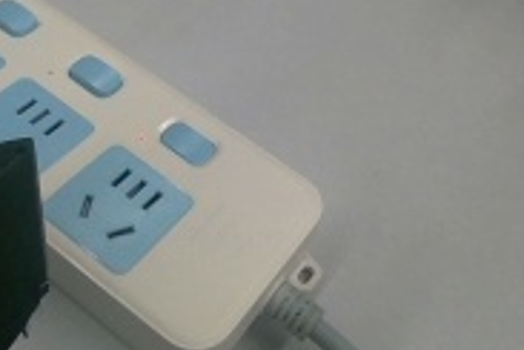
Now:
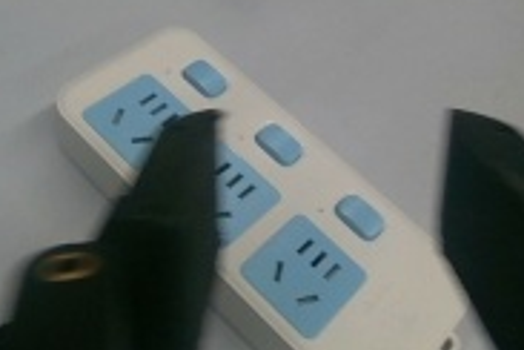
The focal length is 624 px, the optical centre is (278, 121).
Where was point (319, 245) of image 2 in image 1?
[138, 174]
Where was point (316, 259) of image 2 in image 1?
[133, 189]
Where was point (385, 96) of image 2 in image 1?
[240, 32]
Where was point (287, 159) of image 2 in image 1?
[105, 90]
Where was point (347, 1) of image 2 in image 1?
out of view
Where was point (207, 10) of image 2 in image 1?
out of view
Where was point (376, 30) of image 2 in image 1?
out of view
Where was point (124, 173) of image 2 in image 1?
out of view
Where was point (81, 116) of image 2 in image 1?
out of view
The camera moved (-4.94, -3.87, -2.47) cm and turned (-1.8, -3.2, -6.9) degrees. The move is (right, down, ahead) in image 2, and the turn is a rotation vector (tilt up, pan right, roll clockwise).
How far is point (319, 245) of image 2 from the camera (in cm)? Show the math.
In image 1: (138, 174)
Lens distortion: small
Corrected for the turn = (138, 174) rotated by (1.8, 3.2, 6.9) degrees = (170, 139)
Parallax in x = 170 - 319 = -149 px
Pixels from centre = 170 - 278 = -108 px
Depth = (focal length · move right - pixels from centre · move ahead) / parallax = (624 · (-4.94) - (-108) · (-2.47)) / (-149) = (-3082.56 - 266.76) / (-149) = -3349.32 / (-149) = 22.5 cm
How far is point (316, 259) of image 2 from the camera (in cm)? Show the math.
In image 1: (133, 189)
Lens distortion: small
Corrected for the turn = (133, 189) rotated by (1.8, 3.2, 6.9) degrees = (164, 153)
Parallax in x = 164 - 316 = -152 px
Pixels from centre = 164 - 278 = -114 px
Depth = (focal length · move right - pixels from centre · move ahead) / parallax = (624 · (-4.94) - (-114) · (-2.47)) / (-152) = (-3082.56 - 281.58) / (-152) = -3364.14 / (-152) = 22.1 cm
